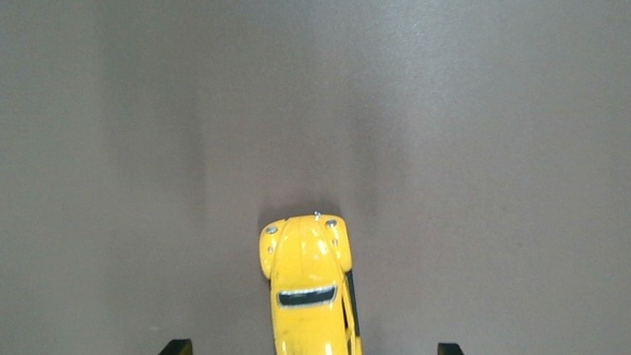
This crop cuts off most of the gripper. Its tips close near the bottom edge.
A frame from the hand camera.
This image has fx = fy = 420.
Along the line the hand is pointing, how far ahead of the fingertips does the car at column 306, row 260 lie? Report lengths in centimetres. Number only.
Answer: 4.6
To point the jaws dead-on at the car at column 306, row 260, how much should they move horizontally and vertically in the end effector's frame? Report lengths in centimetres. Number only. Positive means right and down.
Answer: [-0.9, -2.5]
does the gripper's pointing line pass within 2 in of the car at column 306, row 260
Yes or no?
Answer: Yes
